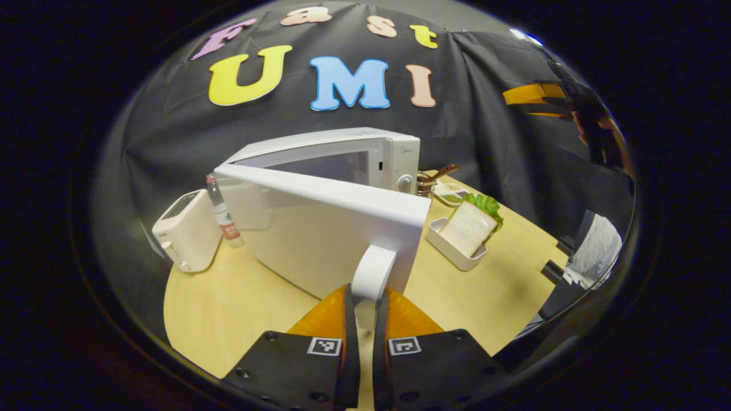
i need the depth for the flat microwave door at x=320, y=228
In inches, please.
Approximately 6.0 in.
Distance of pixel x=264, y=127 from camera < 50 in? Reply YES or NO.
YES
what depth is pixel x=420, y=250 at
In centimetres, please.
Estimated at 42.7 cm.
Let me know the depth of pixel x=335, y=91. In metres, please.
0.616 m or so.
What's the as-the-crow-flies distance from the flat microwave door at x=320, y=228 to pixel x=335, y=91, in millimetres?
Approximately 751 mm.
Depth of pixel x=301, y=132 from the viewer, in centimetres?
Close to 65.4 cm.
